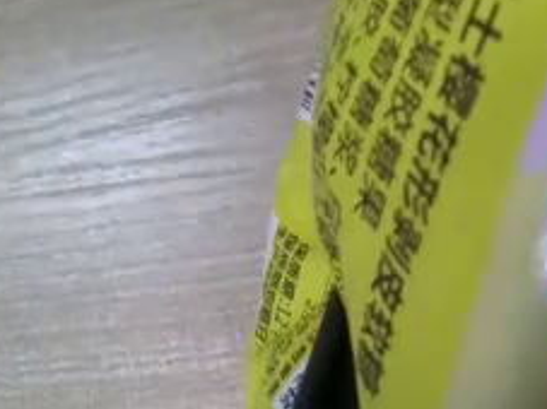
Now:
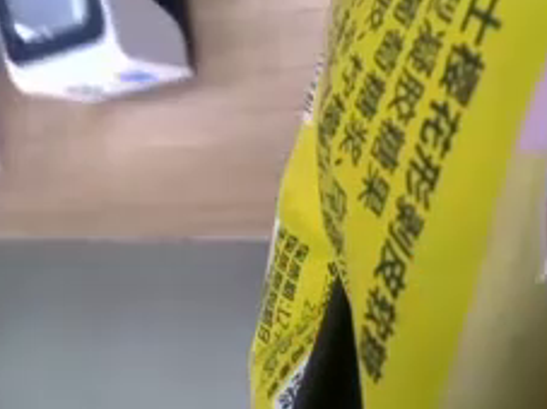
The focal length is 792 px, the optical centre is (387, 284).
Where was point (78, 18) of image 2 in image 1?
out of view
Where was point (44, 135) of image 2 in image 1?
out of view
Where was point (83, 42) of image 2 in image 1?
out of view
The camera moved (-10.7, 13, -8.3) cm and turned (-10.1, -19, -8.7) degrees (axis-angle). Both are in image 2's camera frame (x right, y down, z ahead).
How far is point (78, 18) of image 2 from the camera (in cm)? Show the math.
Match in image 1: out of view, so can't triangulate
Estimated depth ≈ 41.1 cm
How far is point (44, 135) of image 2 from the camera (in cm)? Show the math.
Match in image 1: out of view, so can't triangulate
Estimated depth ≈ 52.7 cm
